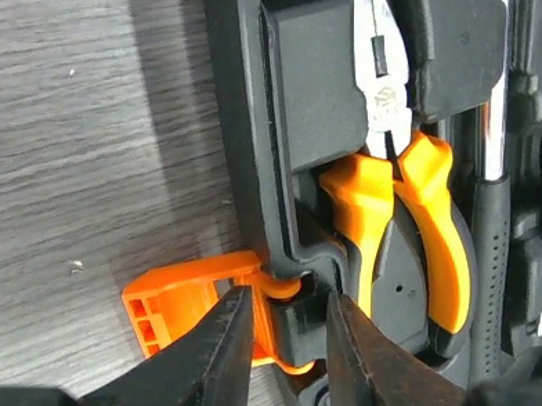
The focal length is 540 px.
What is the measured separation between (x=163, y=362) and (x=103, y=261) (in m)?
0.07

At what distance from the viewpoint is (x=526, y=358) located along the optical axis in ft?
0.82

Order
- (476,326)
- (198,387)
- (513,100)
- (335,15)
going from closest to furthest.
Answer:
(198,387) → (335,15) → (513,100) → (476,326)

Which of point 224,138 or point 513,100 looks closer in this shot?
point 224,138

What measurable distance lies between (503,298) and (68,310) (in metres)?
0.17

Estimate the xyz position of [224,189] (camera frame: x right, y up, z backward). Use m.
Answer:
(-0.013, 0.004, -0.160)

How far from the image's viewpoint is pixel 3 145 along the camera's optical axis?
5.06 inches

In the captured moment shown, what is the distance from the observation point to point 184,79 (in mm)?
144

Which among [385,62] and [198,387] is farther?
[385,62]

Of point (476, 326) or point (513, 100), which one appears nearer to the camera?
point (513, 100)

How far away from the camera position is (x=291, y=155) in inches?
5.21

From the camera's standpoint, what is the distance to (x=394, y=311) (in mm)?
182

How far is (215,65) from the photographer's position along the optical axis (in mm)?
129

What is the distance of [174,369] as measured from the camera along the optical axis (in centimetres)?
8.8

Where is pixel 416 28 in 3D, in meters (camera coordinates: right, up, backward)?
(0.038, 0.045, -0.141)

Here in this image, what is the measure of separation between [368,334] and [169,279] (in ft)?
0.20

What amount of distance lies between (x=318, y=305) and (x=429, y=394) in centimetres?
7.1

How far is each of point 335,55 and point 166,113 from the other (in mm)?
46

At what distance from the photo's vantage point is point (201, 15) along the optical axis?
141 millimetres

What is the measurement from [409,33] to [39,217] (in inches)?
4.15

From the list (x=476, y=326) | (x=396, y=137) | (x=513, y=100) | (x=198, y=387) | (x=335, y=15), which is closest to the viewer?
(x=198, y=387)

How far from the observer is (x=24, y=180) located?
0.437 feet

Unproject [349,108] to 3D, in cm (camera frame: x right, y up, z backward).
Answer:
(2.0, 2.4, -14.1)
